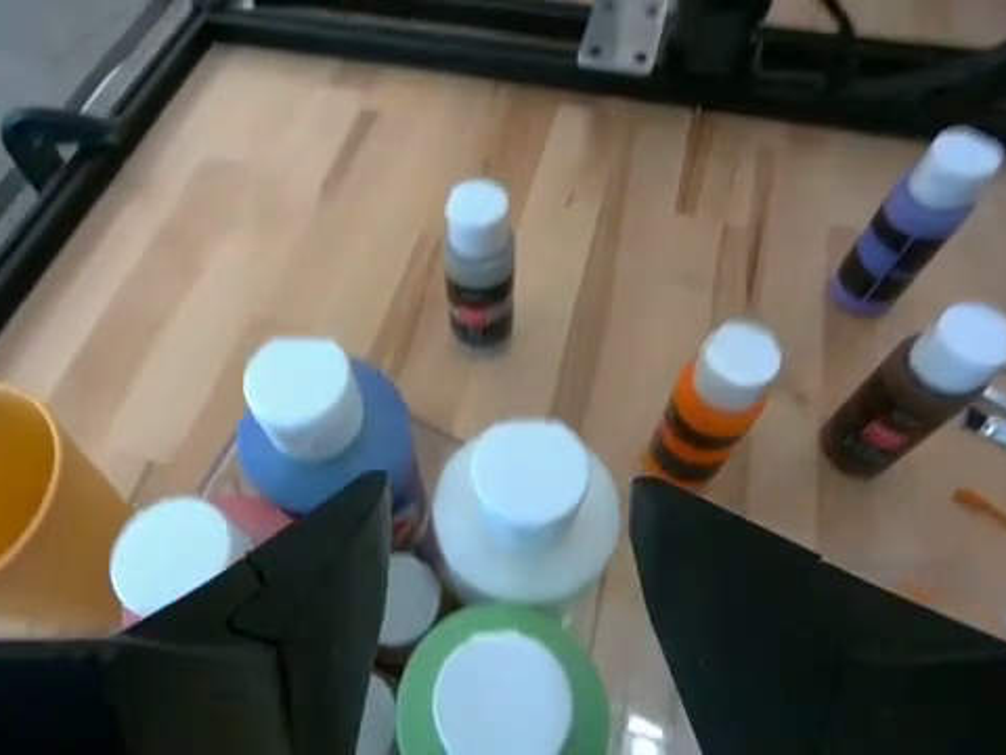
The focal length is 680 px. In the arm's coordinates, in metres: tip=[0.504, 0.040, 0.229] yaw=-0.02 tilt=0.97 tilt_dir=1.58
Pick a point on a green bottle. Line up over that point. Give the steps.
Green bottle: at (497, 682)
Spot straight below the gripper: (503, 613)
Error right in the image ≈ -0.003 m
Error up in the image ≈ -0.019 m
Image right, in the arm's axes = (cos(yaw), sin(yaw)) = (cos(-0.02), sin(-0.02)) = (1.000, -0.020)
Image up, in the arm's axes = (-sin(yaw), cos(yaw)) = (0.020, 1.000)
Move = error right × image right + error up × image up = -0.003 × (1.000, -0.020) + (-0.019) × (0.020, 1.000) = (-0.003, -0.019) m
Target = tip + move = (0.504, 0.040) + (-0.003, -0.019) = (0.501, 0.021) m
Distance to move = √((-0.003)² + (-0.019)²) = 0.019 m
Lined up before the move (within 0.02 m)? 0.019 < 0.02, so yes
